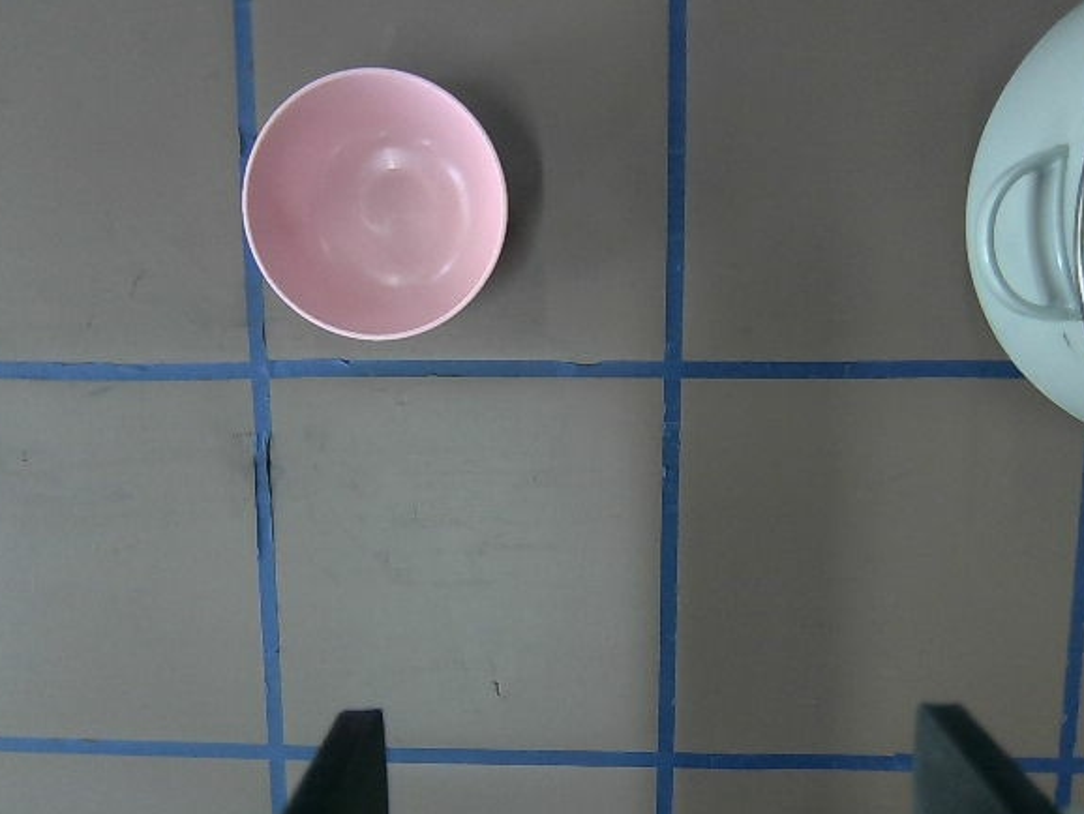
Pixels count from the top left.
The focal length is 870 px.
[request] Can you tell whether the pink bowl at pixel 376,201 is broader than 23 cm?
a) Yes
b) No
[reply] b)
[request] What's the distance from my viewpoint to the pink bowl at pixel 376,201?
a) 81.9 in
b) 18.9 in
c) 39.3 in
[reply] b)
